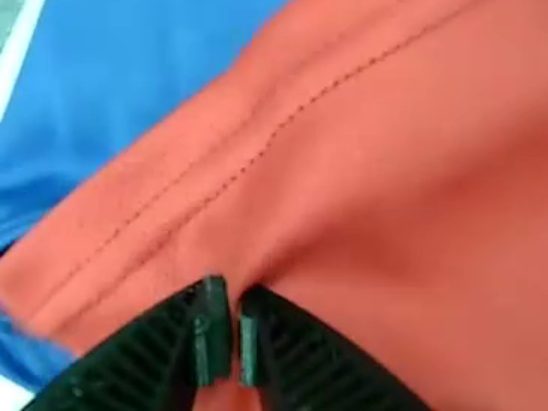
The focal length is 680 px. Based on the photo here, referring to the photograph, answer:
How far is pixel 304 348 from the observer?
10.7cm

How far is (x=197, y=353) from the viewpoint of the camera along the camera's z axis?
11.7 centimetres

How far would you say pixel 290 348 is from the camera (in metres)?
0.11

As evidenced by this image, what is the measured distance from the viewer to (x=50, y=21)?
165 mm

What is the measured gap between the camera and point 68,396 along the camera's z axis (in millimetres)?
97

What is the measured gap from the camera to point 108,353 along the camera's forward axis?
10.7 cm

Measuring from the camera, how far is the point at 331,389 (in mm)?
98

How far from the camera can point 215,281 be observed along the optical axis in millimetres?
132

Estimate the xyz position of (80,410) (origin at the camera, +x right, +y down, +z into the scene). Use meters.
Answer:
(-0.027, 0.028, 0.095)

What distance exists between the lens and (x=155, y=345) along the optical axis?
109 millimetres
